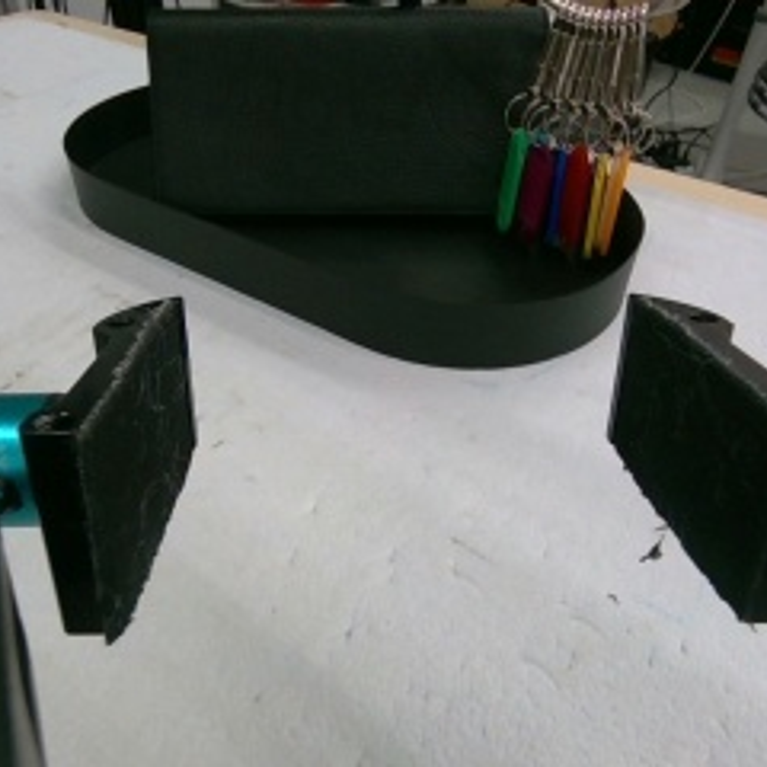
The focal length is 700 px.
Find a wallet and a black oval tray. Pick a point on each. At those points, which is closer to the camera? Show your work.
Wallet: pixel (327, 110), depth ≈ 32.3 cm
Black oval tray: pixel (480, 321), depth ≈ 24.7 cm
Compare the depths: 24.7 < 32.3
Closer to the camera: black oval tray
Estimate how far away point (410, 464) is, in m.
0.227
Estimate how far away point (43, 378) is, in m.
0.257
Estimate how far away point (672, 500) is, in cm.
9.5
